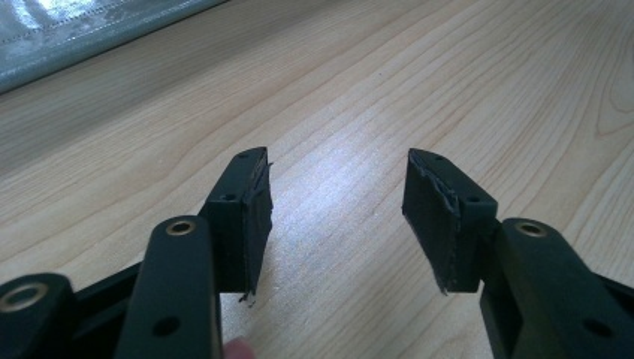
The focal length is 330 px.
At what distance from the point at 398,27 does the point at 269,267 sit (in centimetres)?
16.5

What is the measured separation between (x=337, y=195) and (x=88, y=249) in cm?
9.6

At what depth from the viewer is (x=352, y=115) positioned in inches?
6.34

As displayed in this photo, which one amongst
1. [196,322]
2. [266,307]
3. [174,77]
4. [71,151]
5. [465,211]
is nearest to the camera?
[196,322]

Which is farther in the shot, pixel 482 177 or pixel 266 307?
pixel 482 177

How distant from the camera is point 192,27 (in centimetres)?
18.0

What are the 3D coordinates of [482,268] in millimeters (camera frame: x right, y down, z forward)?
(39, 21, 77)

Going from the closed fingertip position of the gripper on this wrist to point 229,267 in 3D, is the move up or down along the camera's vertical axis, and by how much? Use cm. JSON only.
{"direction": "down", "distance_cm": 2.6}

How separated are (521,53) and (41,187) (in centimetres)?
26.2

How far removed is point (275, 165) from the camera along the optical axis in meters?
0.143

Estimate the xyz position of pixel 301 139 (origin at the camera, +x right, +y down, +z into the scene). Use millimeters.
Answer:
(-7, -18, 151)

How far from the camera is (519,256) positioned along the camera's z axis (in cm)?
6.1

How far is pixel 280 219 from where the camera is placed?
0.130m

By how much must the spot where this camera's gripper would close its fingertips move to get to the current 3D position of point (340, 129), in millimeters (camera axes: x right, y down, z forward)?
(6, -20, 49)

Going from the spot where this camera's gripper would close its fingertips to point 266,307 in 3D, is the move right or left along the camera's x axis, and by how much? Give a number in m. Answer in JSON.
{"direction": "left", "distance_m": 0.022}

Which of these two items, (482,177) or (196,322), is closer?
(196,322)

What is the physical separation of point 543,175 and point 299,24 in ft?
0.506

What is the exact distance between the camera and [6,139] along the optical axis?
0.134 m

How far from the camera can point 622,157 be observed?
6.59 inches

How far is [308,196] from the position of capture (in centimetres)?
13.7

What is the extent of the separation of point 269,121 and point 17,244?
10.6 cm

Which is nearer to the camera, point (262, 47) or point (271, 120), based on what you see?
point (271, 120)

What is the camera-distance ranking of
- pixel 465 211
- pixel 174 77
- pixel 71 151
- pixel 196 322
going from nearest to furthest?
pixel 196 322
pixel 465 211
pixel 71 151
pixel 174 77

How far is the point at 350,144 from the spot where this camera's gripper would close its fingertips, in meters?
0.048

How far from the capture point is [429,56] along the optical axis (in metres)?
0.191

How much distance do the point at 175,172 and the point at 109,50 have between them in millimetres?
84

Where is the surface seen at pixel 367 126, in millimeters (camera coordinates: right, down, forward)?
(24, -26, 159)
